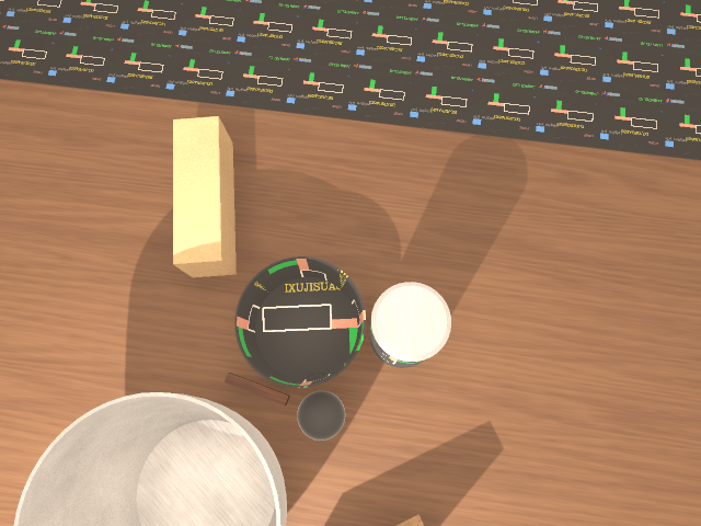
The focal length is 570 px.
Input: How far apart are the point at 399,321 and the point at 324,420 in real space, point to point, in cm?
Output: 13
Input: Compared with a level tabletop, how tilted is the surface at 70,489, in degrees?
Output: 84
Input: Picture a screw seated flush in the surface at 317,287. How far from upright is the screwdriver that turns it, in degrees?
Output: 0
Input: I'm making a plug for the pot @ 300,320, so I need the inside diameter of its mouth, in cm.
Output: 12
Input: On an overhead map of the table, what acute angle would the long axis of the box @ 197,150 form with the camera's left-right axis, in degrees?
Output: 86
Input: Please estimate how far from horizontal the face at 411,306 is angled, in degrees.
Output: 0
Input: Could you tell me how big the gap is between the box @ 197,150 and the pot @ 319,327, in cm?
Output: 3
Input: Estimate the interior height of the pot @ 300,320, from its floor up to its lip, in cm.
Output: 6
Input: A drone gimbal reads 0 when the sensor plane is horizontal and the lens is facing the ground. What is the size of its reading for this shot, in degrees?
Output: 13
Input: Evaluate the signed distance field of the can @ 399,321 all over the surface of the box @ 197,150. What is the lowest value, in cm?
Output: 15
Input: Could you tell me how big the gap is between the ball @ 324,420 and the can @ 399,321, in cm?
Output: 6
